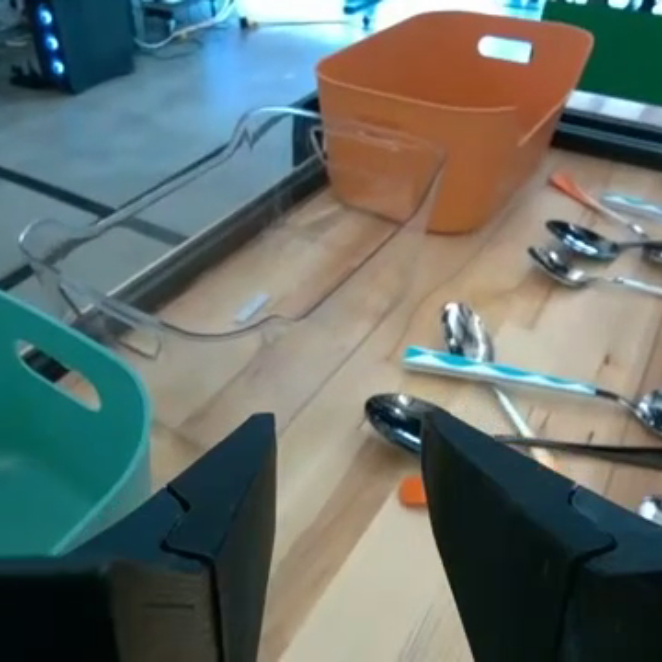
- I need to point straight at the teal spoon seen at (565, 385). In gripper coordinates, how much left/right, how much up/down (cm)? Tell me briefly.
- It's 16.0 cm right and 10.1 cm down.
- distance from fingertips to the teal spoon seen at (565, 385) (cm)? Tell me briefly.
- About 31.1 cm from the teal spoon seen at (565, 385).
